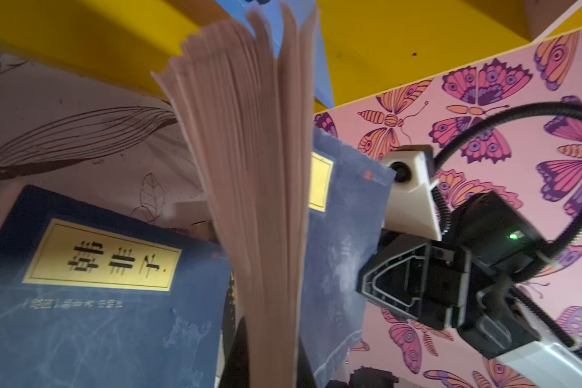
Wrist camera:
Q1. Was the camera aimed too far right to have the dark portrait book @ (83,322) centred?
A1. yes

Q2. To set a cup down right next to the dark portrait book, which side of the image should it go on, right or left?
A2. left

